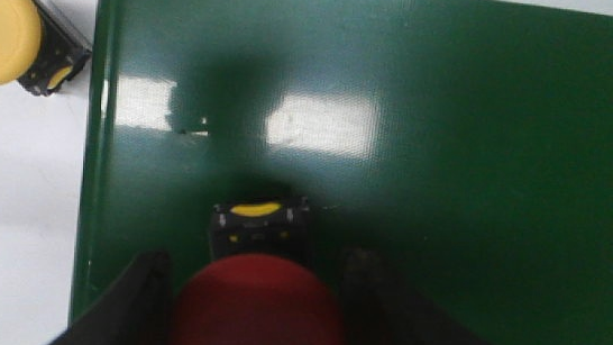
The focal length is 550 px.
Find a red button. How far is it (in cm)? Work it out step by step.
Pixel: (257, 342)
Opposite edges: (170, 343), (342, 343)
Size in the image = 342 - 170 = 172 px
Real size ≈ 3.7 cm
Depth = focal length * real size / size in the image = 550 * 3.7 / 172 = 11.8 cm
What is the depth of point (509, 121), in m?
0.200
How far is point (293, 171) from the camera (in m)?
0.201
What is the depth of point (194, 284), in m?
0.122
